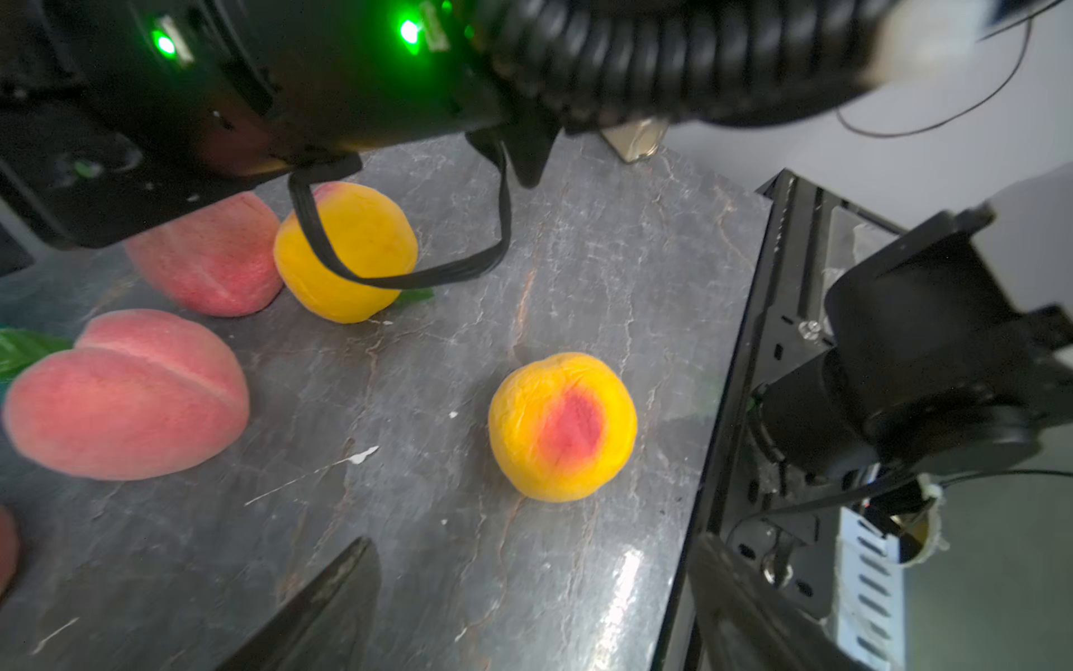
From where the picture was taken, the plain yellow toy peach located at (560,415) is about 17 cm away.
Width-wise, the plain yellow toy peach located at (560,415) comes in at 7 cm.
